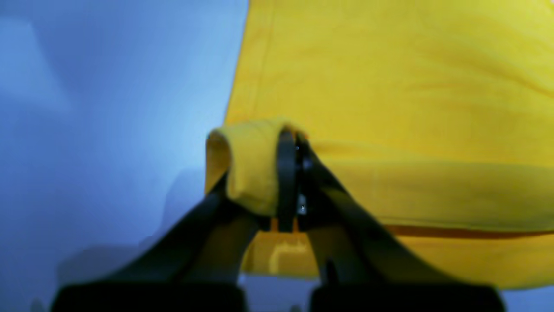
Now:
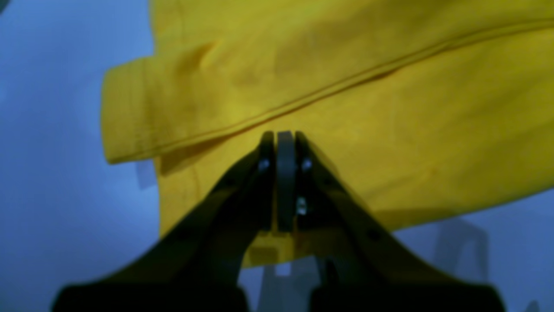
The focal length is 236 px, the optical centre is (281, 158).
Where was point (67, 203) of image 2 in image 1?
[133, 246]
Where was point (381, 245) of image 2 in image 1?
on the gripper
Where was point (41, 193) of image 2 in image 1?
[106, 227]
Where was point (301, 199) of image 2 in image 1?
on the gripper
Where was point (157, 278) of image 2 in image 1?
on the gripper
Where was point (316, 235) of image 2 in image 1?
on the gripper
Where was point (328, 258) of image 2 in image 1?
on the gripper
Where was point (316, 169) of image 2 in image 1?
on the gripper
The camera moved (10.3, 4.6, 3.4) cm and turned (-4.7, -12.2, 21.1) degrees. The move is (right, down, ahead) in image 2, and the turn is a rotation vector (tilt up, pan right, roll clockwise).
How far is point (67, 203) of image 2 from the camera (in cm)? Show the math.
Same point in image 1: (133, 246)
Lens distortion: small
With the camera's turn undone = (133, 246) rotated by (4.7, 12.2, -21.1) degrees = (230, 252)
Shift in x = 230 - 67 = 163 px
Pixels from centre = 230 - 281 = -51 px
Depth = (focal length * move right - pixels from centre * move ahead) / shift = (236 * 10.3 - (-51) * 3.4) / 163 = (2430.8 - (-173.4)) / 163 = 2604.2 / 163 = 16.0 cm
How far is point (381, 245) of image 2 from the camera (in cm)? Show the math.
Same point in image 1: it moves with the camera, so can't triangulate
Depth ≈ 6.0 cm
